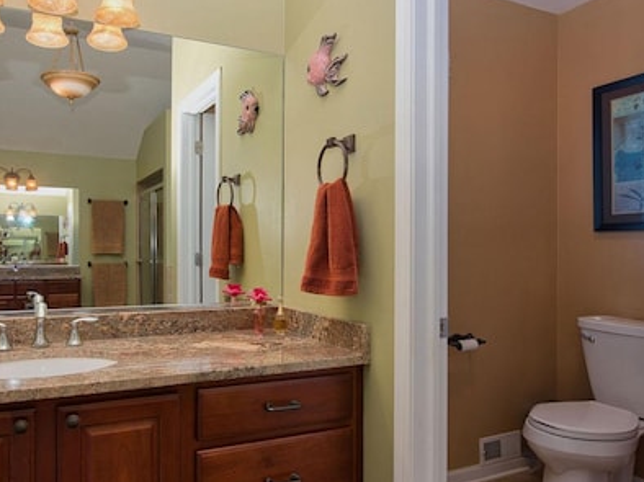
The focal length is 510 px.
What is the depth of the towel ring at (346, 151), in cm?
171.7
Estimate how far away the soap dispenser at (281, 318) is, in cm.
201.4
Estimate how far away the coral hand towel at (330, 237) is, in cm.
162.8
